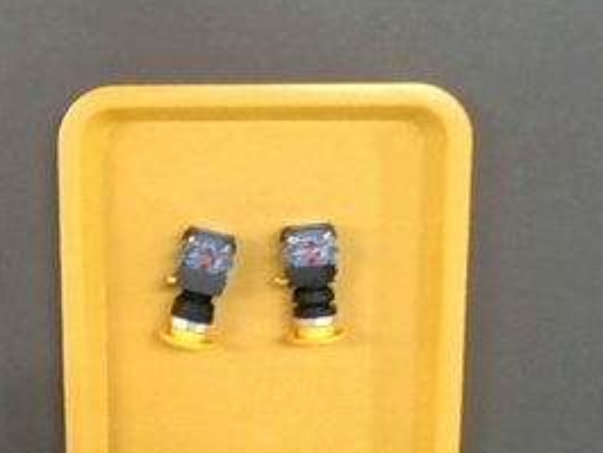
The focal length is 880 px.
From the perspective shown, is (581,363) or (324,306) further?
(581,363)

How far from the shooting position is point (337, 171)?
606mm

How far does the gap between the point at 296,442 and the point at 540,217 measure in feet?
0.74

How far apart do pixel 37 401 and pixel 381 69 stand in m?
0.33

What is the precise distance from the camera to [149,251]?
0.60 meters

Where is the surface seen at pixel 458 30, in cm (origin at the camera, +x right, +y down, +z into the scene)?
(10.0, -12.8, 60.2)

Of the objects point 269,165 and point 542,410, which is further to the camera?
point 542,410

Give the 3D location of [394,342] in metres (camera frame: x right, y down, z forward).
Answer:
(0.062, 0.080, 0.624)

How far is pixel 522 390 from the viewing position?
0.64 metres

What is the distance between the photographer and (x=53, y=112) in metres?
0.59

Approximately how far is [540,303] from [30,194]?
0.36 metres

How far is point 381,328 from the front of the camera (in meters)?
0.62

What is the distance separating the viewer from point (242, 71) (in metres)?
0.59

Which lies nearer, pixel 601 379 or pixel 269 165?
pixel 269 165

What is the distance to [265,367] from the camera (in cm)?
62.1

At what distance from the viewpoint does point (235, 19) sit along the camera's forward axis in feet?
1.93

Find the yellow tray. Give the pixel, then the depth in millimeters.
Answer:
(265, 438), 628 millimeters

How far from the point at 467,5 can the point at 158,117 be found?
21.4 centimetres
